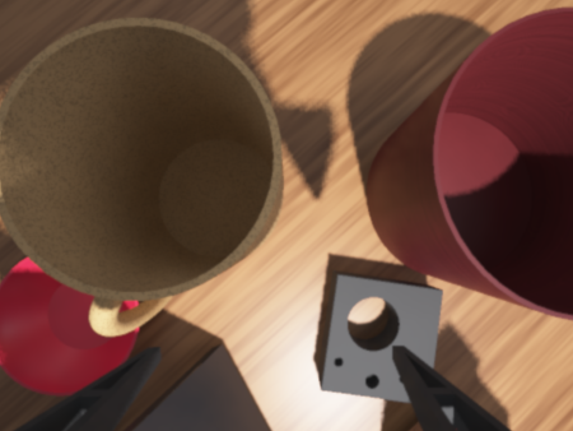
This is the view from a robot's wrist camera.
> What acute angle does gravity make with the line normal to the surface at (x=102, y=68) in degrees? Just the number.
90
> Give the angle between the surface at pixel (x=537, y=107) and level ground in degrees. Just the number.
89
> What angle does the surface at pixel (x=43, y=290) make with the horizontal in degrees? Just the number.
42
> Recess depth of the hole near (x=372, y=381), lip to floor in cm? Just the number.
0.9
